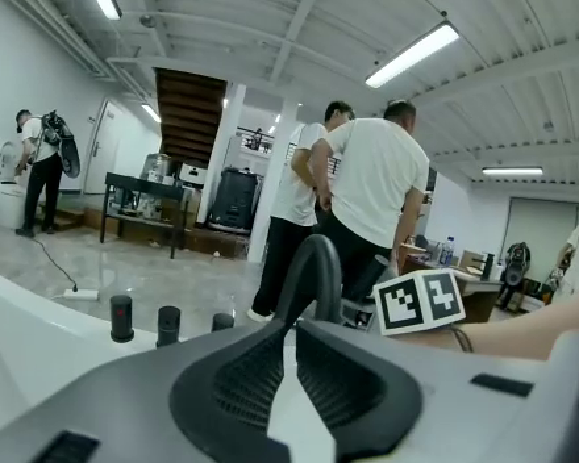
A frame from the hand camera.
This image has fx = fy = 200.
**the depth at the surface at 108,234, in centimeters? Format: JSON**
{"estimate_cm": 228.4}

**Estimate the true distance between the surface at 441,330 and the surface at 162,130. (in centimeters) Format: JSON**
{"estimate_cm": 508.3}

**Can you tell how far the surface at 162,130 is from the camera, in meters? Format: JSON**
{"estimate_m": 3.605}

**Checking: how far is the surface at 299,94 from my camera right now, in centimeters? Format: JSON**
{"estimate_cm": 277.0}

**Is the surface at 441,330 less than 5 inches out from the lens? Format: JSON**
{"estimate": false}

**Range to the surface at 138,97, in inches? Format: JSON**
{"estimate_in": 125.2}

